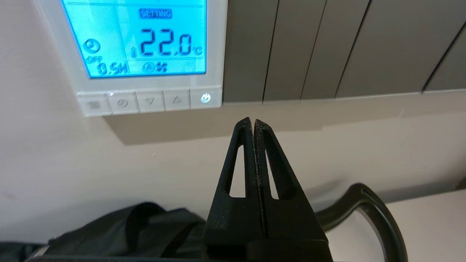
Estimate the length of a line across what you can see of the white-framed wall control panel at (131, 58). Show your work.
Actual span ≈ 8.6 cm
Opposite edges: (60, 58), (224, 58)
Span in pixels = 224 - 60 = 164 px
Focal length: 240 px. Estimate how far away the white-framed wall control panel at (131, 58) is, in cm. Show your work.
Depth = focal length * actual span / span in pixels = 240 * 8.6 / 164 = 12.6 cm
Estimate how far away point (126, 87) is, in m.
0.138
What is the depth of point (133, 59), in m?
0.128
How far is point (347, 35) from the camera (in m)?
0.150
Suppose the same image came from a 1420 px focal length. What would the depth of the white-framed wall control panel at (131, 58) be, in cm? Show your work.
Depth = focal length * actual span / span in pixels = 1420 * 8.6 / 164 = 74.5 cm
